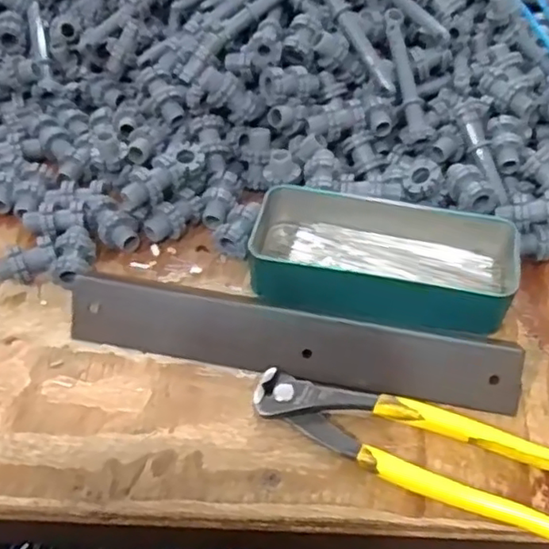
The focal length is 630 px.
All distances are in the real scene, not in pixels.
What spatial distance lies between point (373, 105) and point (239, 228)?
13.0 cm

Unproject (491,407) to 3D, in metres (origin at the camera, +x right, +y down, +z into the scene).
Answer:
(0.118, 0.072, 0.330)

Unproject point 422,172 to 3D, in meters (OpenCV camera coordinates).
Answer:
(0.096, -0.064, 0.411)

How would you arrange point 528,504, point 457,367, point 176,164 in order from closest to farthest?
point 528,504 → point 457,367 → point 176,164

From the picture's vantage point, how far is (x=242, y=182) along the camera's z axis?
434 mm

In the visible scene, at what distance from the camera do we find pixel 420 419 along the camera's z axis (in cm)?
31.6

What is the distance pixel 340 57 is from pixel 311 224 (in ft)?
0.41

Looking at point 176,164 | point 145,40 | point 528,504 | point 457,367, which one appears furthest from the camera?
point 145,40

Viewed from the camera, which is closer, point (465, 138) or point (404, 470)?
point (404, 470)

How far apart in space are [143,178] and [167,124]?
0.07m

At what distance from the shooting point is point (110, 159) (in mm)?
437

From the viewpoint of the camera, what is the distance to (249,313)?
34.5 centimetres

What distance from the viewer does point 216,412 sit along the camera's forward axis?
33.3cm

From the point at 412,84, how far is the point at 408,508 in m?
0.29

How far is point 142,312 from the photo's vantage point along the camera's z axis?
1.171 ft

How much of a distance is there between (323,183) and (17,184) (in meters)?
0.20

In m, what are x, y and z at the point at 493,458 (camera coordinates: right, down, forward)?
(0.113, 0.095, 0.313)

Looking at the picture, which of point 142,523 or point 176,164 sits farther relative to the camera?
point 176,164

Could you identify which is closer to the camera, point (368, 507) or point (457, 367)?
point (368, 507)

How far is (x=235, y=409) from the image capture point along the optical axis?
334 millimetres

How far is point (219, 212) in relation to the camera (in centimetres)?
41.1

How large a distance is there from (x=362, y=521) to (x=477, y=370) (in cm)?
10.4

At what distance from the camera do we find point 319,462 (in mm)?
314
